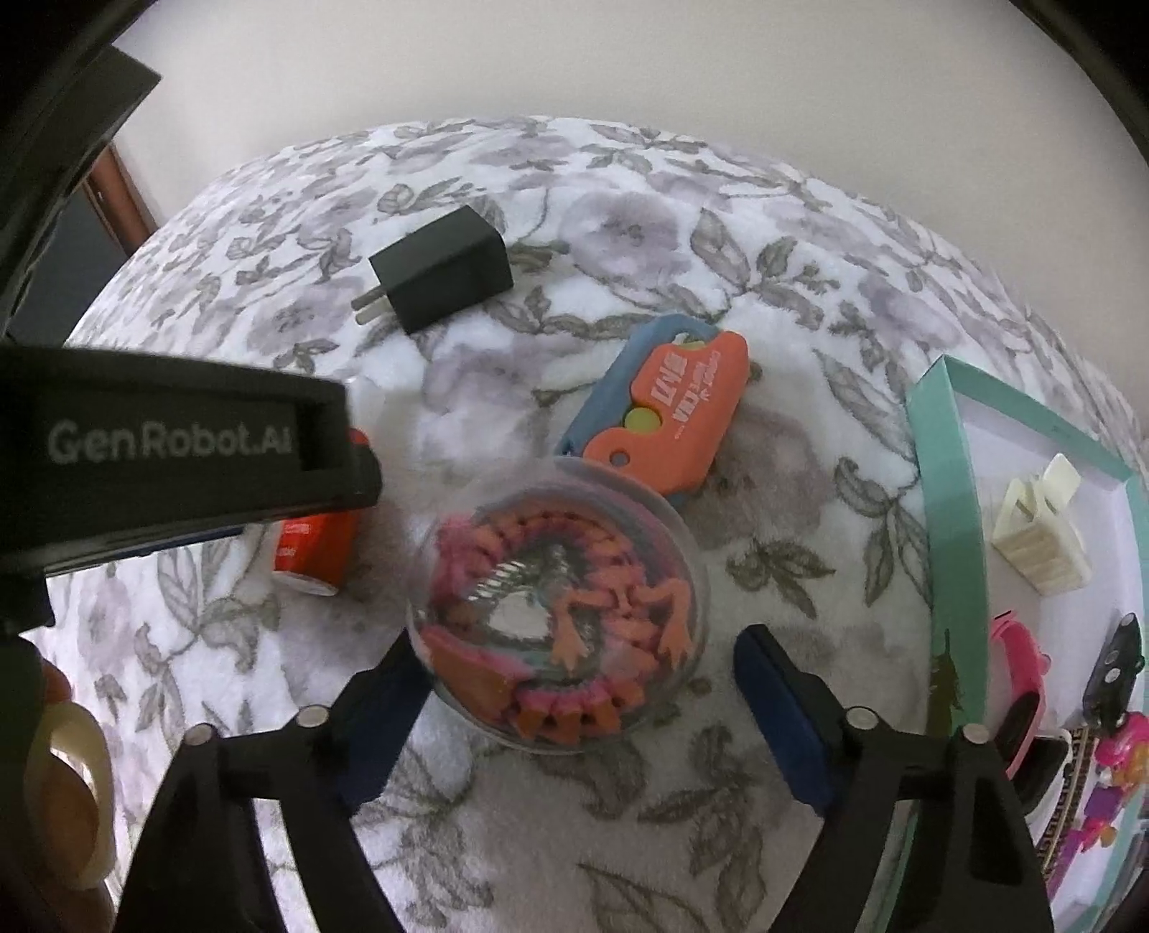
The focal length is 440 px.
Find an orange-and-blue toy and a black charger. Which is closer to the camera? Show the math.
Orange-and-blue toy: at (656, 419), depth ≈ 12.6 cm
Black charger: at (452, 263), depth ≈ 15.1 cm
Comparison: 12.6 < 15.1
Closer: orange-and-blue toy
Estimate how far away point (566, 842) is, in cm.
9.8
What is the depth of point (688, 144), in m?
0.252
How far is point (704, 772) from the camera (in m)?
0.105
